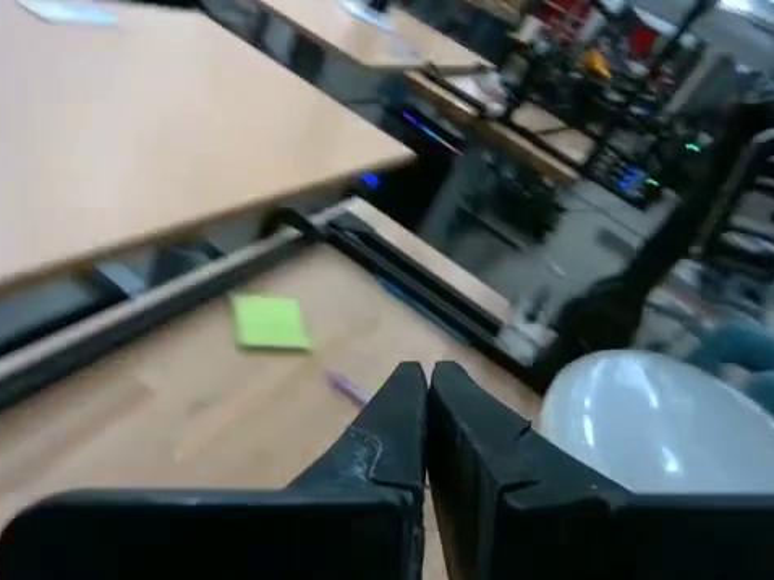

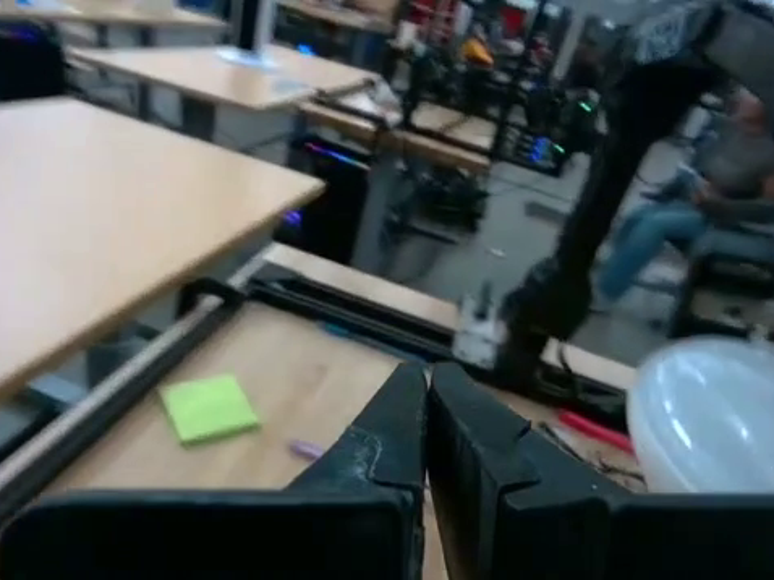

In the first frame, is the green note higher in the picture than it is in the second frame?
yes

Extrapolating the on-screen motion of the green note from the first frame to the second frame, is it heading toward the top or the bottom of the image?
the bottom

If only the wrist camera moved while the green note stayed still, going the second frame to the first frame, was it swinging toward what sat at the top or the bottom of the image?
the bottom

